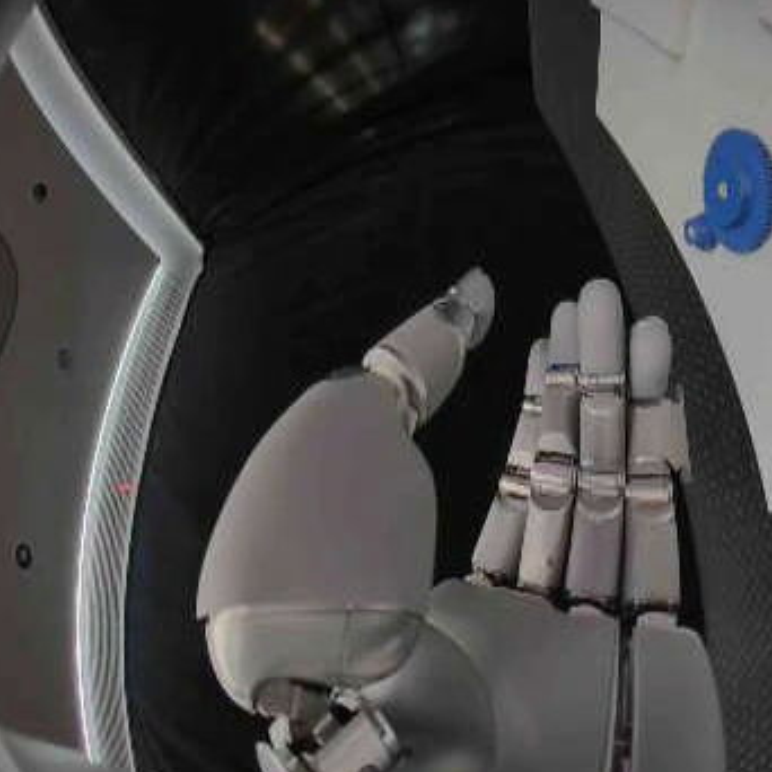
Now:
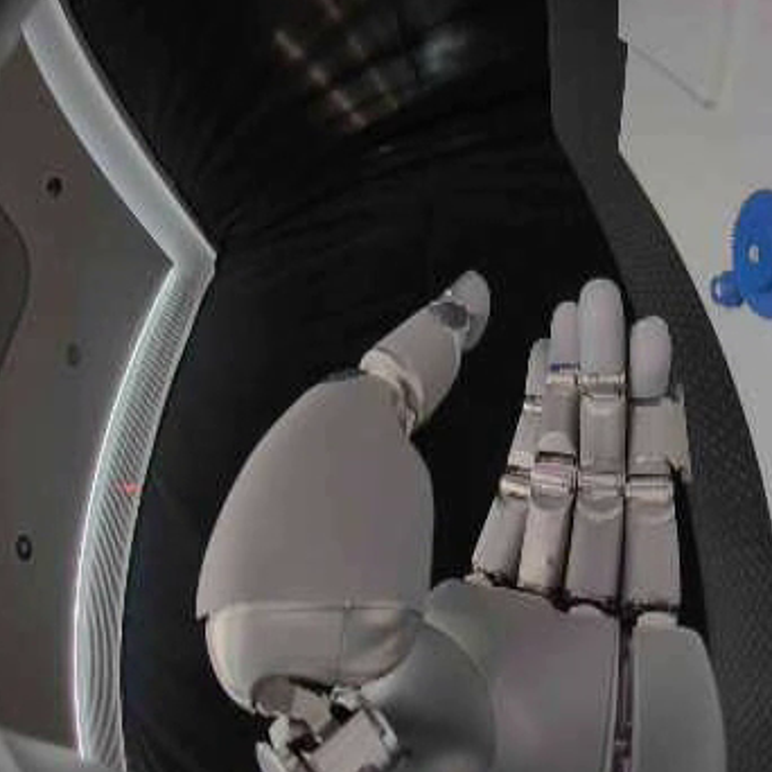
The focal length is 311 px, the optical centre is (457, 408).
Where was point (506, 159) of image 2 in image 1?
[491, 137]
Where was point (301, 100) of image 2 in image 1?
[283, 89]
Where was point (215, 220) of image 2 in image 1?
[200, 213]
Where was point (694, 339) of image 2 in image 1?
[676, 294]
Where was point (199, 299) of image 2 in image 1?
[188, 294]
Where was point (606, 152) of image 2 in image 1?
[584, 118]
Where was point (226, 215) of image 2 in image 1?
[212, 208]
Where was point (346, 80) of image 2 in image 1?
[328, 66]
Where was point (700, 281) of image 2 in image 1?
[676, 226]
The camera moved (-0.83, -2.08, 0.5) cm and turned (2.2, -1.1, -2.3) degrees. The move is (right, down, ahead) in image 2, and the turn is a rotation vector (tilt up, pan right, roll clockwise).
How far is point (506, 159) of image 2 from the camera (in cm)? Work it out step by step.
Match in image 1: (491, 137)
Lens distortion: too large to triangulate
Depth by eye ≈ 104.2 cm
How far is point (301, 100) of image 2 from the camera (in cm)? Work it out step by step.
Match in image 1: (283, 89)
Lens distortion: too large to triangulate
Depth by eye ≈ 87.3 cm
